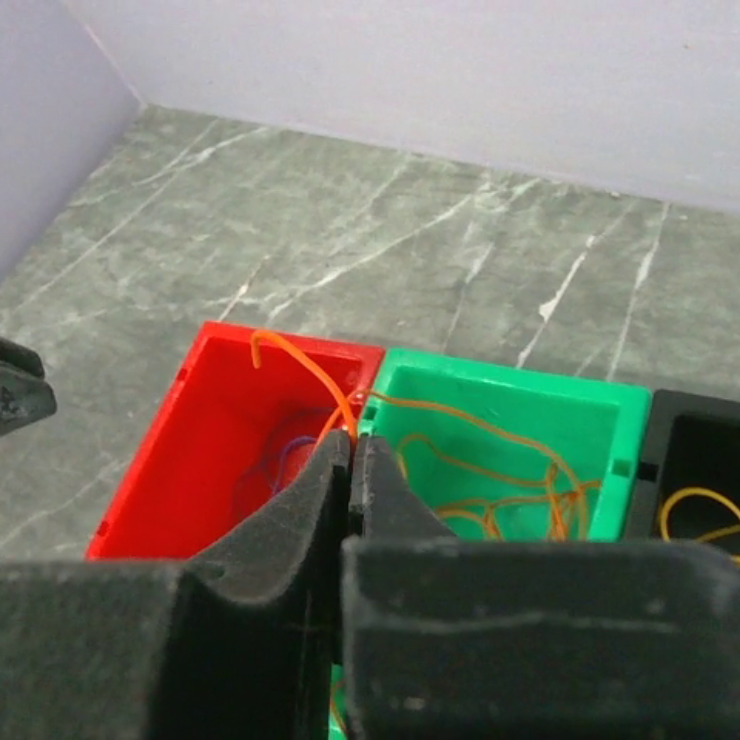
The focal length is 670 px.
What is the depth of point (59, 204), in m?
0.679
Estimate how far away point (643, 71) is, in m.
0.335
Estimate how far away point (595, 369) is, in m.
0.362
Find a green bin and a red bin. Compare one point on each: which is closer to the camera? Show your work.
Green bin: at (598, 409), depth ~ 27.1 cm
Red bin: at (182, 463), depth ~ 36.8 cm
Compare the depths: 27.1 < 36.8
Closer to the camera: green bin
